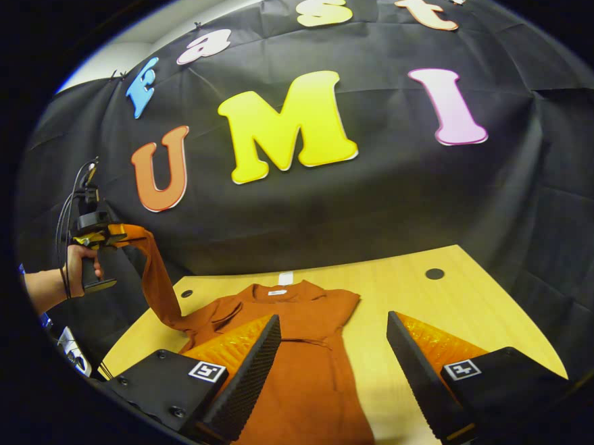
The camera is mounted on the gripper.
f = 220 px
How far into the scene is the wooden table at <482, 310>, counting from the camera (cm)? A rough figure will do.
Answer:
31
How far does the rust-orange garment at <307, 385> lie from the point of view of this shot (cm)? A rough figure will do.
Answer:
28
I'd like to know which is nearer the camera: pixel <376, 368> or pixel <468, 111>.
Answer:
pixel <376, 368>
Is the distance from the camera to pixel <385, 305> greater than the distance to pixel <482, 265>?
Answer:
no
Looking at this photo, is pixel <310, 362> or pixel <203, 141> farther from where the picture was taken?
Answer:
pixel <203, 141>
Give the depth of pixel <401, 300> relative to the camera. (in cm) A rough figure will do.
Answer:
45
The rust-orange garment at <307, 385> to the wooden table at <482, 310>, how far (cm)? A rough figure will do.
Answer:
40
